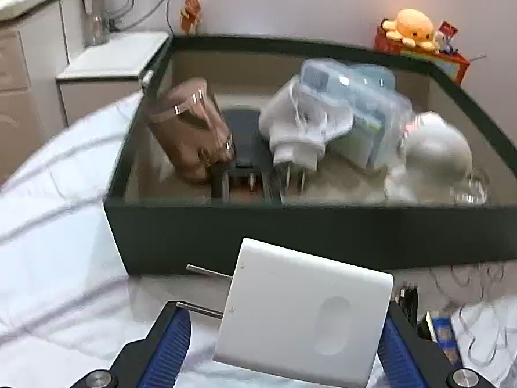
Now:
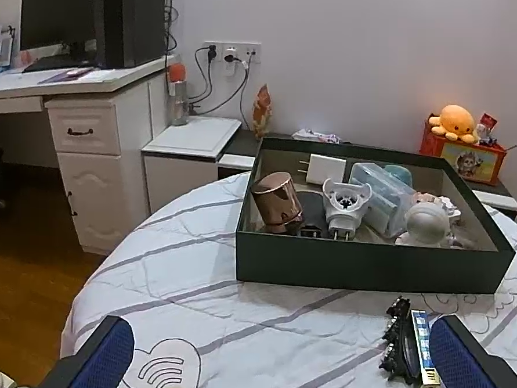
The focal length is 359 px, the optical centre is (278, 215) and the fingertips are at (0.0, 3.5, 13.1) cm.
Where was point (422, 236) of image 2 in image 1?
[428, 176]
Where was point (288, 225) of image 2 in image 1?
[210, 168]
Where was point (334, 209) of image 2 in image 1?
[283, 133]
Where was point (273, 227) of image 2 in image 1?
[188, 173]
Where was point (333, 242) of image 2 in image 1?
[277, 207]
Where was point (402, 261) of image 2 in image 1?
[403, 224]
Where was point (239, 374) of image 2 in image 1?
out of view
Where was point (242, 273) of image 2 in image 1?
[133, 266]
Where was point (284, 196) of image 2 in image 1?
[198, 121]
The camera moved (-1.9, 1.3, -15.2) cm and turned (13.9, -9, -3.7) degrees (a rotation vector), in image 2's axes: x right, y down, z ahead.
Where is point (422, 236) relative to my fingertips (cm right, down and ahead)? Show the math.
In image 1: (428, 176)
Lens distortion: significant, but it mostly cancels in the depth
With the camera's turn undone = (428, 176) rotated by (-13.9, 9, 3.7) degrees = (501, 277)
Parallax in x = 501 − 422 = 79 px
Pixels from centre = 501 − 278 = 223 px
Depth = (focal length × move right − pixels from centre × move ahead) / parallax = (359 × (-1.9) − 223 × (-15.2)) / 79 = (-682.1 − (-3389.6)) / 79 = 2707.5 / 79 = 34.3 cm
Right of the camera ≈ 14.6 cm
Down from the camera ≈ 2.1 cm
Offset = (right, down, depth) − fingertips = (14.6, 2.1, 34.3) − (0.0, 3.5, 13.1) = (14.6, -1.4, 21.2) cm
If I closed now, would that point be between the fingertips? no
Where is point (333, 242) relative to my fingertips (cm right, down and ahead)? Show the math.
In image 1: (277, 207)
Lens distortion: small
With the camera's turn undone = (277, 207) rotated by (-13.9, 9, 3.7) degrees = (332, 298)
Parallax in y = 298 − 242 = 56 px
Pixels from centre = 298 − 215 = 83 px
Depth = (focal length × move down − pixels from centre × move ahead) / parallax = (359 × 1.3 − 83 × (-15.2)) / 56 = (466.7 − (-1261.6)) / 56 = 1728.3 / 56 = 30.9 cm
Right of the camera = (x − centre x) × depth / focal length = (333 − 278) × 30.9 / 359 = 4.7 cm
Down from the camera = (y − centre y) × depth / focal length = (242 − 215) × 30.9 / 359 = 2.3 cm
Offset = (right, down, depth) − fingertips = (4.7, 2.3, 30.9) − (0.0, 3.5, 13.1) = (4.7, -1.2, 17.8) cm
If I closed now, would that point be between the fingertips? no
